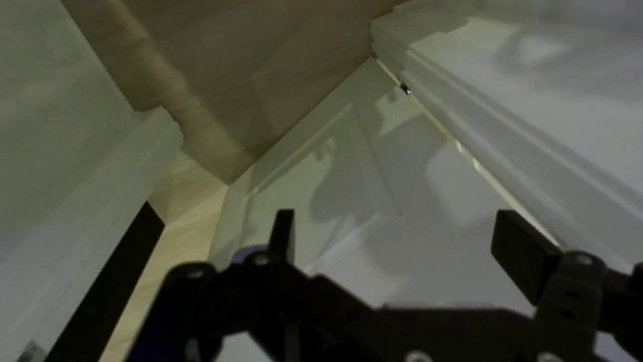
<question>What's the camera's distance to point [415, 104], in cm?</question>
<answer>84.3</answer>
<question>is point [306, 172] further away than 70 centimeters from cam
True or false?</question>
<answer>true</answer>
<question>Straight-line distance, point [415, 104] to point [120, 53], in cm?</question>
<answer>105.2</answer>
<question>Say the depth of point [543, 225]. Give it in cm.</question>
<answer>42.3</answer>
